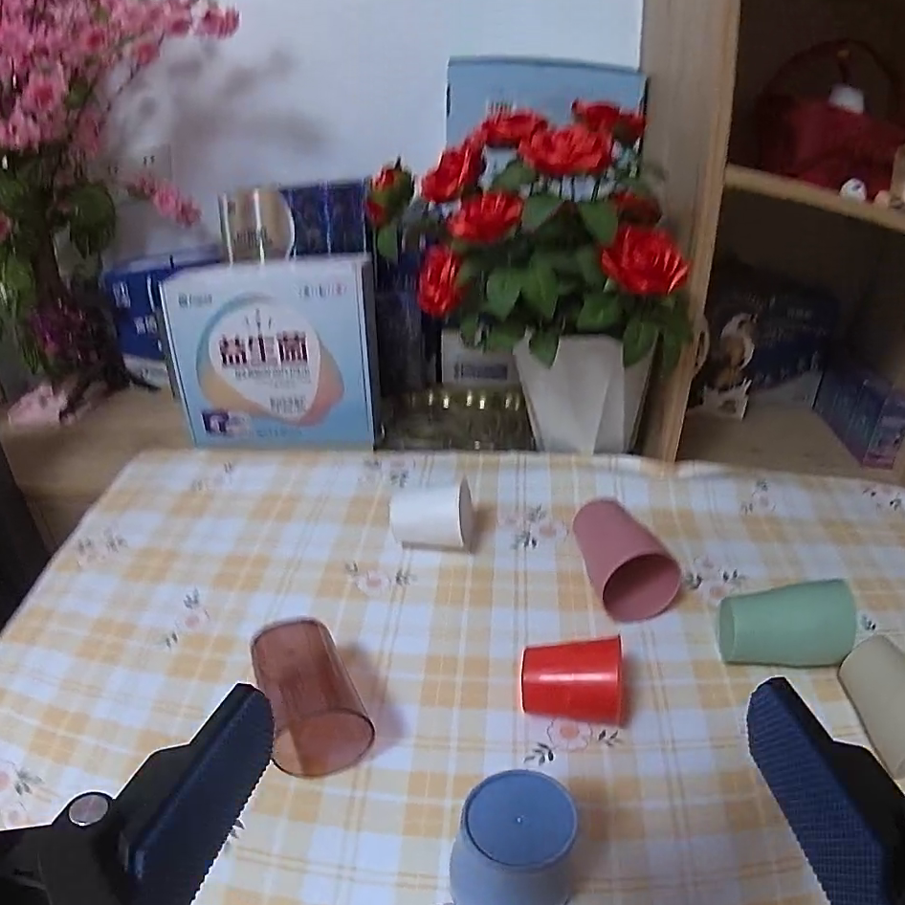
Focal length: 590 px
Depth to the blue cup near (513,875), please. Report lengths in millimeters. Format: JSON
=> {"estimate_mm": 230}
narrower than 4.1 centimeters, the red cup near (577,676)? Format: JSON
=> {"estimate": false}
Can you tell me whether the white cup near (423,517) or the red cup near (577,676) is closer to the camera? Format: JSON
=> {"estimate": "red cup"}
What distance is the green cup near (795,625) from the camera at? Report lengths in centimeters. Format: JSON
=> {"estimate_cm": 42.1}
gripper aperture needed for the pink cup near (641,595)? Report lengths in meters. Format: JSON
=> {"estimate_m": 0.064}
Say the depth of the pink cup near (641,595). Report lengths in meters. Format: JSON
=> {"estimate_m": 0.510}
